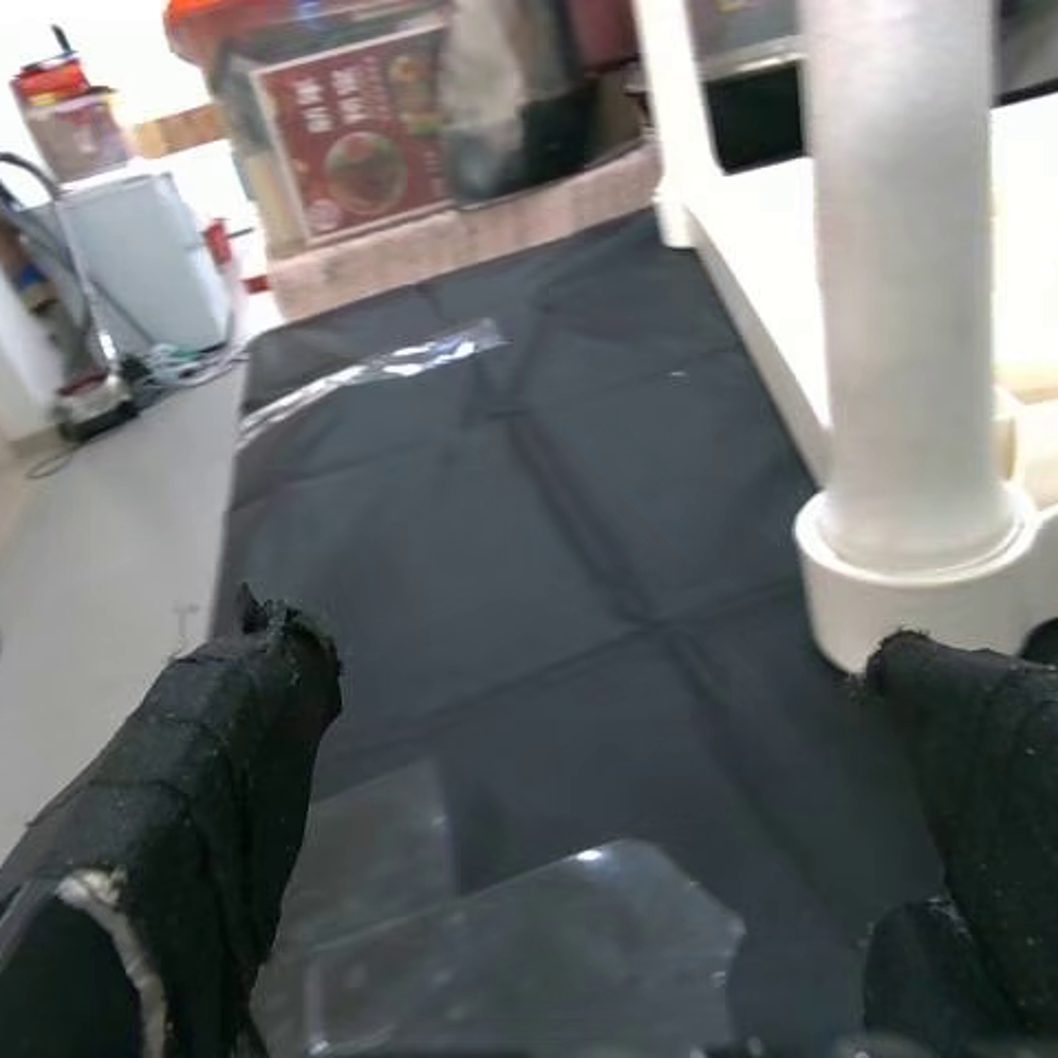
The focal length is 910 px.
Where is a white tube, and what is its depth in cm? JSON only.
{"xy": [898, 67], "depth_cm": 15.9}
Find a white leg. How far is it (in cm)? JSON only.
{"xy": [684, 87], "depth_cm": 54.8}
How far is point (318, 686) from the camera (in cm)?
10.1
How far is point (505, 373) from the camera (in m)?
0.467
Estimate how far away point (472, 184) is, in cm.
100.1
